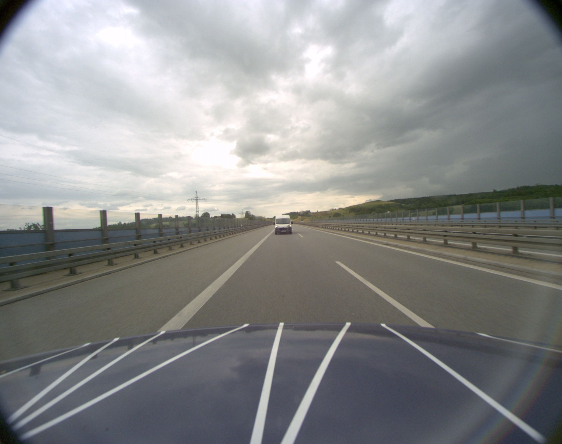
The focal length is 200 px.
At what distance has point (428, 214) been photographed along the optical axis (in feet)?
99.3

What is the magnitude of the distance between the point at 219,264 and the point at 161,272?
205 cm

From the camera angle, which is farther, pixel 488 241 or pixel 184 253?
pixel 184 253

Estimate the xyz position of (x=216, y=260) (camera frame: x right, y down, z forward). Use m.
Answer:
(-2.97, 1.64, 8.97)

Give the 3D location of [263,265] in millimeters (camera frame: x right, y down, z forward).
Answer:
(-722, 1590, 7634)

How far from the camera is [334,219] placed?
79270 mm

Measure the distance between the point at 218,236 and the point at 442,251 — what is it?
1687cm

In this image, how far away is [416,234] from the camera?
10.6 metres

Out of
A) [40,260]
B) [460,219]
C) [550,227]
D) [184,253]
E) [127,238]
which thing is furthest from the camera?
[460,219]

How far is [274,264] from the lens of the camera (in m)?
7.76

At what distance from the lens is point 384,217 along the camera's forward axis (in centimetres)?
4343

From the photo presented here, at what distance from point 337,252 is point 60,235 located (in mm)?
11089

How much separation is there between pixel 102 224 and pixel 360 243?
1367 cm

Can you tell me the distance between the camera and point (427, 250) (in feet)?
29.0

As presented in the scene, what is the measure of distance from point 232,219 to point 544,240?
29092 mm

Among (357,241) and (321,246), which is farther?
(357,241)

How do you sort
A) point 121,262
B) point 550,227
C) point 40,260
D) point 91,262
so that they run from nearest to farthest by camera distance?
point 40,260, point 91,262, point 121,262, point 550,227

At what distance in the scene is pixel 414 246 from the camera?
10014 mm

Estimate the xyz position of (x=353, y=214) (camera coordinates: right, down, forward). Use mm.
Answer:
(22569, -2892, 62258)

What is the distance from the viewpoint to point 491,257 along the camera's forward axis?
687 centimetres

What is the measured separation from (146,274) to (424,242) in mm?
13378

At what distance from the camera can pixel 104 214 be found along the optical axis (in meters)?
8.56

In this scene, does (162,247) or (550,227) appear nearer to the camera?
(162,247)
